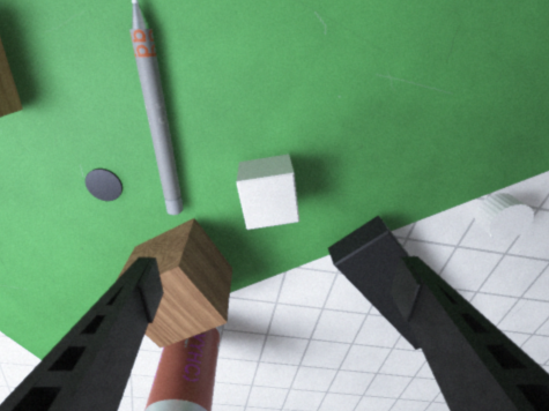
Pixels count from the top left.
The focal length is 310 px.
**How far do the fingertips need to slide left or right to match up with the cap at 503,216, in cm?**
14.7 centimetres right, approximately.

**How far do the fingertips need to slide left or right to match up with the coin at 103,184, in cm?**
10.5 centimetres left, approximately.

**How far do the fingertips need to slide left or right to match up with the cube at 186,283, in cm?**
4.8 centimetres left, approximately.

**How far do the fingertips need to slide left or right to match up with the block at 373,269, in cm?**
7.0 centimetres right, approximately.

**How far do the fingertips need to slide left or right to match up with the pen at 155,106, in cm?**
6.1 centimetres left, approximately.

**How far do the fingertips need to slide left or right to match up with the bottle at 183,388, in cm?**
5.5 centimetres left, approximately.

